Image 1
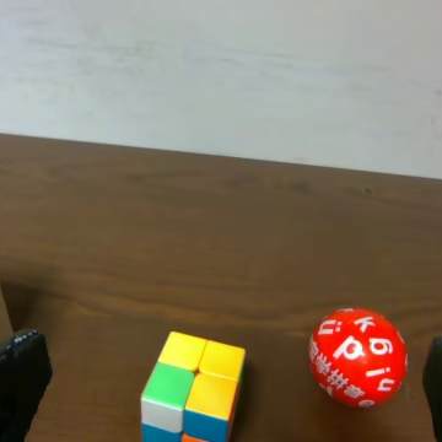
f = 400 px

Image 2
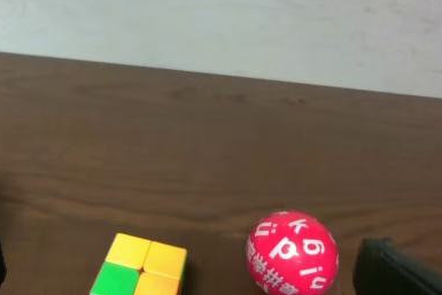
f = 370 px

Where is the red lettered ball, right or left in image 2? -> right
